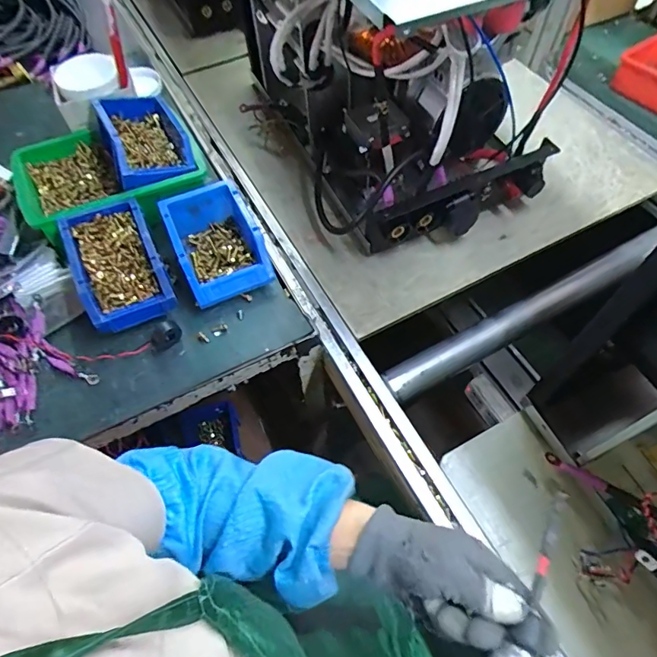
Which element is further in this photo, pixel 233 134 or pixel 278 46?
pixel 233 134

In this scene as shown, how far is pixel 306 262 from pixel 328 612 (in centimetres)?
45.0

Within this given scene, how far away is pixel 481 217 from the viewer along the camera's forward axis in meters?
0.715

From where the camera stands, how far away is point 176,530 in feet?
1.151

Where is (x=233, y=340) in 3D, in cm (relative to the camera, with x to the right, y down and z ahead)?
(-12.3, 1.5, 59.3)

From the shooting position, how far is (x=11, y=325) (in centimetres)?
56.9

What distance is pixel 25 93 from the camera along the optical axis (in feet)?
2.825

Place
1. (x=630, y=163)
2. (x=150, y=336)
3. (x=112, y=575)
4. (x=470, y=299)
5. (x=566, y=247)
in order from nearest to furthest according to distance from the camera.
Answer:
(x=112, y=575)
(x=150, y=336)
(x=630, y=163)
(x=566, y=247)
(x=470, y=299)

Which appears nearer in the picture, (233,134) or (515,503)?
(515,503)

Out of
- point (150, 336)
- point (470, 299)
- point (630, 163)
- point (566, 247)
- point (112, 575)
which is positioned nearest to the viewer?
point (112, 575)

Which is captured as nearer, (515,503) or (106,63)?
(515,503)

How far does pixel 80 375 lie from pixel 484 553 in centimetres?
48.7

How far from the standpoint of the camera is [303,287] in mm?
662

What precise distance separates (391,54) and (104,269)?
1.472 ft

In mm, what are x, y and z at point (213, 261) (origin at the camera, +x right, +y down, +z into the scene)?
(-161, -94, 638)

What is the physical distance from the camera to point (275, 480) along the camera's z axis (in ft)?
1.293

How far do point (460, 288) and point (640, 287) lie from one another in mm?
330

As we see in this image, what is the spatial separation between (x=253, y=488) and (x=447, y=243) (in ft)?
1.558

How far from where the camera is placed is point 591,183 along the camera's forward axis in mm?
746

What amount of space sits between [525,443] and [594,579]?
142 millimetres

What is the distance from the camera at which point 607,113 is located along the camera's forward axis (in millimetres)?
846

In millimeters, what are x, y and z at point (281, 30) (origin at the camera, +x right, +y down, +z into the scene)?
(-57, -361, 553)

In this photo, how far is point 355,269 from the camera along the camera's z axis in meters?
0.667
